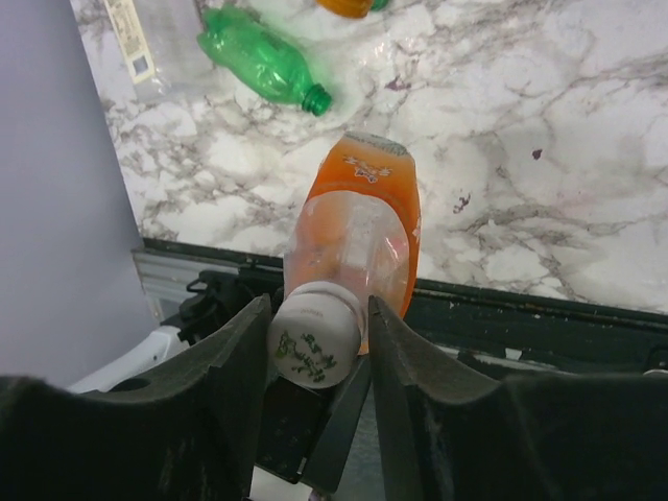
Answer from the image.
Query: After mirroring the image left-to-right, which would appear higher, the orange bottle located at (353, 247) or the slim green bottle located at (235, 41)?
Result: the slim green bottle
Query: To tow the marble toward the nearer side edge of the picture, do you pull it right?
Result: yes
Query: If the image were flipped top-to-bottom, would the orange bottle located at (353, 247) lie to the right or left of the slim green bottle located at (235, 41)?
Result: right
Query: To nudge the marble with the gripper, which way should the gripper head, left or right, from the camera's view?
Result: right
Query: To close the gap between the orange bottle located at (353, 247) and the slim green bottle located at (235, 41) by moving only the slim green bottle located at (235, 41), which way should the arm slide it in the image, left or right?
Result: right
Query: Cutting a taut straight cable from the camera to each object, which object, the orange bottle located at (353, 247) or the marble, gets the longer cable?
Result: the marble
